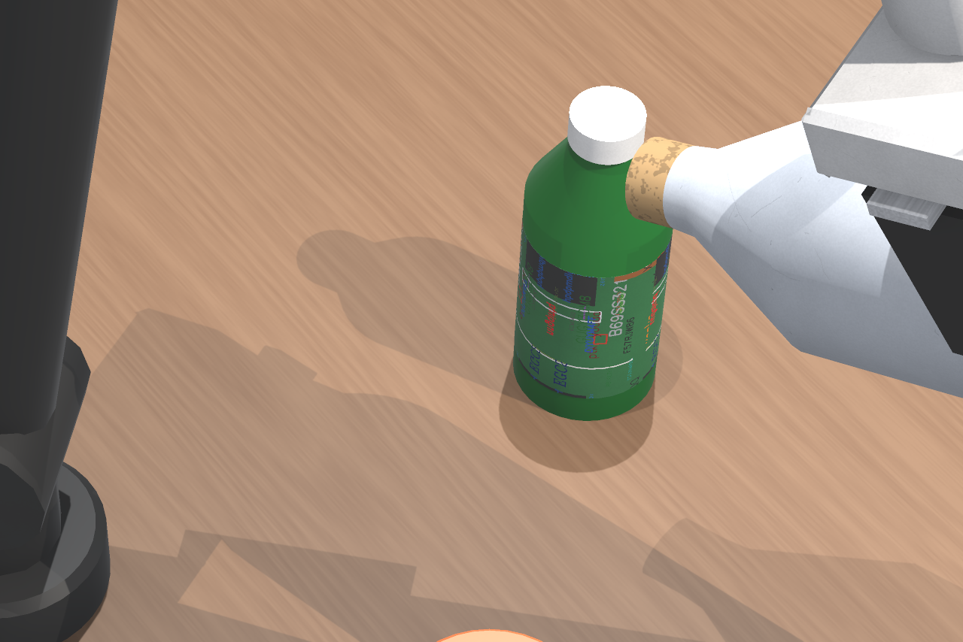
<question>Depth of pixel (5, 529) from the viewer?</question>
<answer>1.16 metres.</answer>
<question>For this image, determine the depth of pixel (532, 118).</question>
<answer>1.42 metres.</answer>
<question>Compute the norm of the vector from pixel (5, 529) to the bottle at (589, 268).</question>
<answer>0.25 metres.</answer>
